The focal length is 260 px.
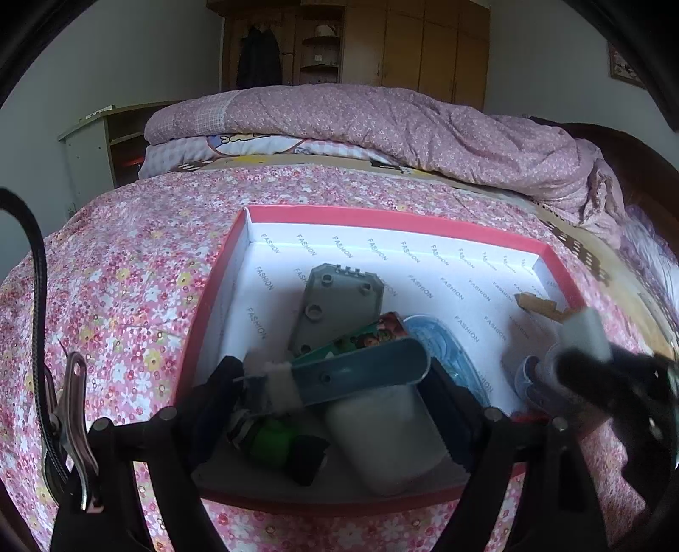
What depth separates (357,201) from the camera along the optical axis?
0.317 meters

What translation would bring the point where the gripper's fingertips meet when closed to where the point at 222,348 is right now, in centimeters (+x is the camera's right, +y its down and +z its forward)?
(-5.9, -0.3, 0.3)

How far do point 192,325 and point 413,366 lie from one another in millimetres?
96

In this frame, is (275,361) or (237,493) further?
(275,361)

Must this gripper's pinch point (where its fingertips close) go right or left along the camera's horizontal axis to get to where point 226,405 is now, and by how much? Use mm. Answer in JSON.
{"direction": "left", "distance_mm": 39}

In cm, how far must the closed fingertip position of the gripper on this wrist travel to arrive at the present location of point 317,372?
3.2

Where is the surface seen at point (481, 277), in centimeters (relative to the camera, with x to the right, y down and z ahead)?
(12.7, -1.0, 19.0)

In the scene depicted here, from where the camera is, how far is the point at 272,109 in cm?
52.9

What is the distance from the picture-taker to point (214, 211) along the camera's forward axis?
0.861 ft

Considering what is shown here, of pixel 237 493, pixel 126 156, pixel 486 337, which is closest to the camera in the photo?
pixel 237 493

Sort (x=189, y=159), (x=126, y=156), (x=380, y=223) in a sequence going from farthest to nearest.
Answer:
(x=126, y=156)
(x=189, y=159)
(x=380, y=223)

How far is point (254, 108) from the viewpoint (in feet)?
1.716

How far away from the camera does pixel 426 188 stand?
15.95 inches

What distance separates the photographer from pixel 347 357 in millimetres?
98

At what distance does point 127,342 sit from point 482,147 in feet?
2.488

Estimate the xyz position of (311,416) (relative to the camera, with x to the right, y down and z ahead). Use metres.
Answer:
(-0.007, 0.054, 0.102)

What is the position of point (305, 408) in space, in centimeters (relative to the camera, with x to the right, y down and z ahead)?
(-1.0, 5.0, 10.3)

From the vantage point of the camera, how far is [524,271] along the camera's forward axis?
203 millimetres

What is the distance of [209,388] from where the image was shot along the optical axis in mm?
84

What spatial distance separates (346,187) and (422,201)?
118 millimetres

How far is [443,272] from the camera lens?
0.620 feet

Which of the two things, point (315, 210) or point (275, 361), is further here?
point (315, 210)

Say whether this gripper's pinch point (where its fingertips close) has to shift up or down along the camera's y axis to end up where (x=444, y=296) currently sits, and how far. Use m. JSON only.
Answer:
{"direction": "up", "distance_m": 0.031}

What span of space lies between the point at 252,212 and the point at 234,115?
1.808 feet

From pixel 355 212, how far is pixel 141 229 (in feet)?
0.664

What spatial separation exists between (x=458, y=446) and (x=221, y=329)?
129 mm
